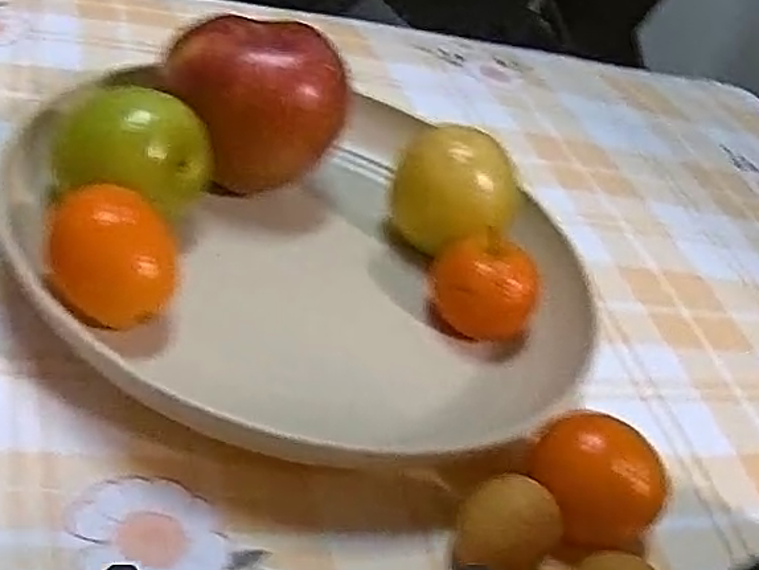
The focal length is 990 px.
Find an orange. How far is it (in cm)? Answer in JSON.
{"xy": [109, 245], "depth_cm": 26.1}
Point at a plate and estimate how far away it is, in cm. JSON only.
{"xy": [299, 347], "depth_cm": 29.6}
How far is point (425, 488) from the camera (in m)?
0.273
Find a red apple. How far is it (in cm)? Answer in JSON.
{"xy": [262, 83], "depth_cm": 30.8}
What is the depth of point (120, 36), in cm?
43.0
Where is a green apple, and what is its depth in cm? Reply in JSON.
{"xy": [138, 138], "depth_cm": 28.5}
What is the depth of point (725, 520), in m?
0.294
